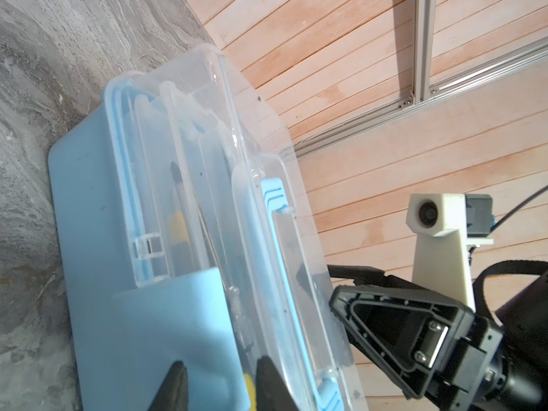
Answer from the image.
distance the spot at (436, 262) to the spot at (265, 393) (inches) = 9
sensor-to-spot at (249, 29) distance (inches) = 24
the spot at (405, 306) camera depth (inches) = 8
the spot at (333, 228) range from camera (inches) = 34
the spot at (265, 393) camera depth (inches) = 3
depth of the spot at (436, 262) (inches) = 10
